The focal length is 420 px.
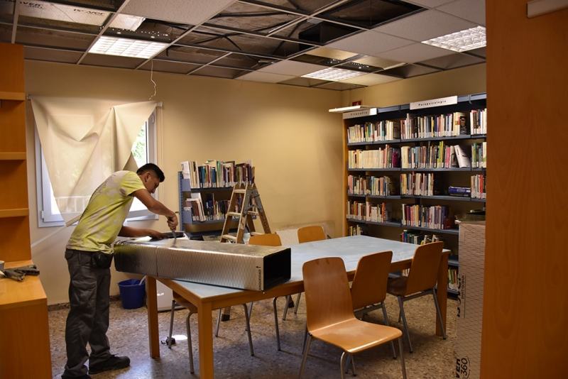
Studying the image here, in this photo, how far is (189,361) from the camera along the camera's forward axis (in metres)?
3.27

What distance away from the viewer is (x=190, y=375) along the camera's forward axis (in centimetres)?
308

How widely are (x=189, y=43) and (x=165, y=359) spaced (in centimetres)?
300

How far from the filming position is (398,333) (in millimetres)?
2680

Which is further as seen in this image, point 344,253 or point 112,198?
point 344,253

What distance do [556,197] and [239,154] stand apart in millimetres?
4583

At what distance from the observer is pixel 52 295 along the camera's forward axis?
14.7 feet

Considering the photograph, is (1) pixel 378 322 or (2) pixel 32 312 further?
(1) pixel 378 322

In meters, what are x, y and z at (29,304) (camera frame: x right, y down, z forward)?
(-1.31, 0.59, 2.17)

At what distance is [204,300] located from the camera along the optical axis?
2.39m

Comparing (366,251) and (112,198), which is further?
(366,251)

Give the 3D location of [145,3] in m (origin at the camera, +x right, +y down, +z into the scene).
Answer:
(-0.98, -1.32, 3.00)

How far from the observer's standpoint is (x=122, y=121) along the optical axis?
4.69m

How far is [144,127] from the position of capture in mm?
4996

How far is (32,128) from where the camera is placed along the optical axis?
433 cm

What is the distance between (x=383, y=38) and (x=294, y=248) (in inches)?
82.9

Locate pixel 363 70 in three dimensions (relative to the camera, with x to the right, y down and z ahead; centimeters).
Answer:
(97, -146, 517)

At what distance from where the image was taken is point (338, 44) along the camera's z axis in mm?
4035

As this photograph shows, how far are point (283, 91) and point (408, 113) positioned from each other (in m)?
1.78

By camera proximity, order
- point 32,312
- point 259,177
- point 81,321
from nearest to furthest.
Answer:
point 32,312
point 81,321
point 259,177

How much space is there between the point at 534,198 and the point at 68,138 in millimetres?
4404

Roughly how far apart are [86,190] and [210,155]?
1.53m

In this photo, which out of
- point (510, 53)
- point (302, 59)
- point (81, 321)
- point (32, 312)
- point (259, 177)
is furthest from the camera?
point (259, 177)
